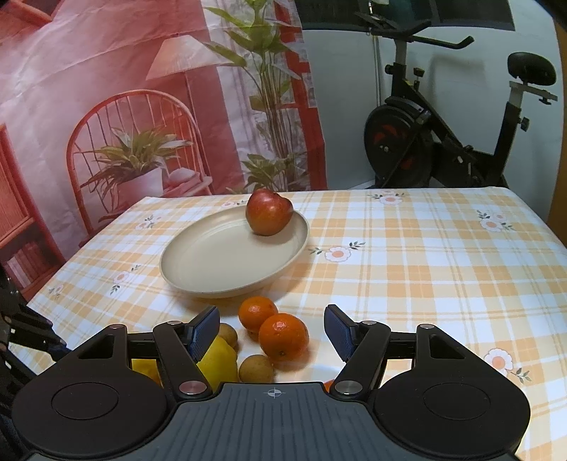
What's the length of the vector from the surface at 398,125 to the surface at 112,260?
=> 126.3 centimetres
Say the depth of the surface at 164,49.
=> 55.2 centimetres
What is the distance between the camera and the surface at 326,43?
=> 108.5 centimetres
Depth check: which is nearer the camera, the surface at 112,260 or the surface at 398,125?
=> The surface at 112,260
